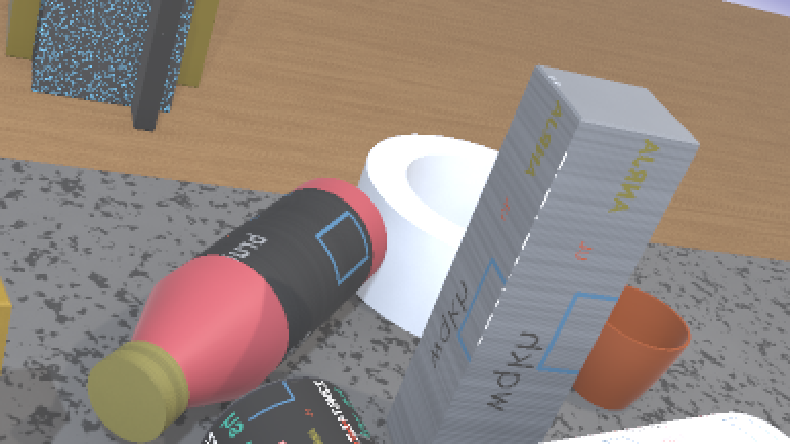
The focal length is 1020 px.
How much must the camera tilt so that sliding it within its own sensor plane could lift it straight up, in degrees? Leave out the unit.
28

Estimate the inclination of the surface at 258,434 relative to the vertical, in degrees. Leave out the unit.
48

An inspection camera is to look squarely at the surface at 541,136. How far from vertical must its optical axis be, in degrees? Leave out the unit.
90

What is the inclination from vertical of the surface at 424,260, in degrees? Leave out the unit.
0

